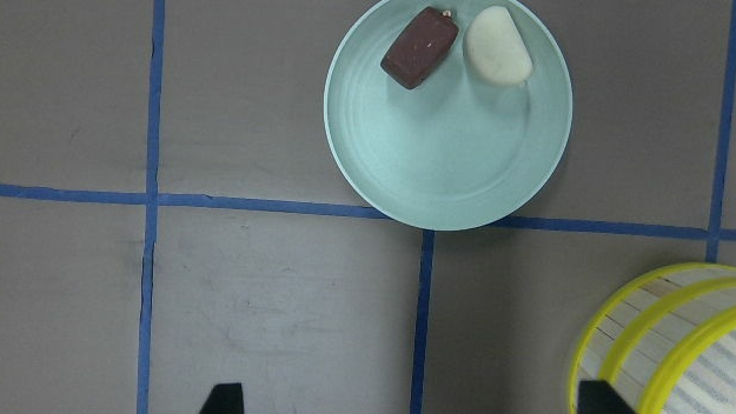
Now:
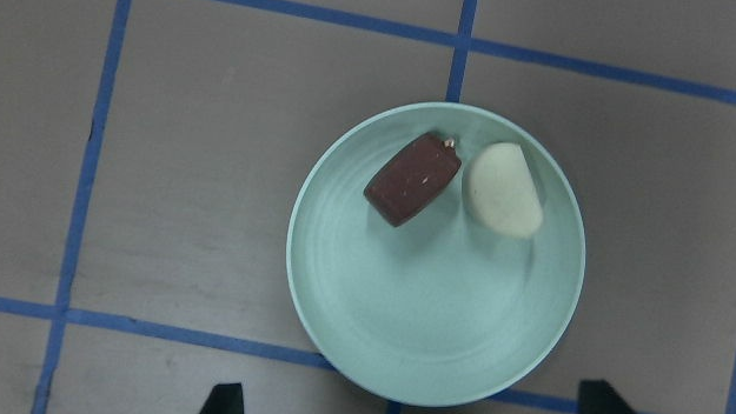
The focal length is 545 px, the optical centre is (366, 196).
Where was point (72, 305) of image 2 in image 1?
[160, 190]
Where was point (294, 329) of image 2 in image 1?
[339, 189]
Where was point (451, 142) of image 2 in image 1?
[448, 13]
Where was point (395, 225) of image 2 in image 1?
[410, 87]
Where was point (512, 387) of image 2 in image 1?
[523, 211]
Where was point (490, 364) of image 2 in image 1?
[502, 195]
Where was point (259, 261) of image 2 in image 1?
[303, 137]
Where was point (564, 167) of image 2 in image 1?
[549, 25]
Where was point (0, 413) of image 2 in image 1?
[118, 282]
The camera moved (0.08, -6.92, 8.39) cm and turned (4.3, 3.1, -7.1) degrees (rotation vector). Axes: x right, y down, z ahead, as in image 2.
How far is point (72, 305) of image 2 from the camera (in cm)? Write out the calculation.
Match in image 1: (160, 190)
Lens distortion: small
Without the rotation = (160, 190) rotated by (-4.3, -3.1, 7.1) degrees = (125, 203)
Parallax in y = 203 − 305 = -102 px
Pixels from centre = 203 − 196 = 7 px
Depth = (focal length × move down − pixels from centre × move ahead) ÷ parallax = (545 × (-6.92) − 7 × 8.39) ÷ (-102) = (-3771.4 − 58.73) ÷ (-102) = -3830.13 ÷ (-102) = 37.6 cm
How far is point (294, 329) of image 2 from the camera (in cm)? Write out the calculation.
Match in image 1: (339, 189)
Lens distortion: small
Without the rotation = (339, 189) rotated by (-4.3, -3.1, 7.1) degrees = (308, 225)
Parallax in y = 225 − 329 = -104 px
Pixels from centre = 225 − 196 = 29 px
Depth = (focal length × move down − pixels from centre × move ahead) ÷ parallax = (545 × (-6.92) − 29 × 8.39) ÷ (-104) = (-3771.4 − 243.31) ÷ (-104) = -4014.71 ÷ (-104) = 38.6 cm
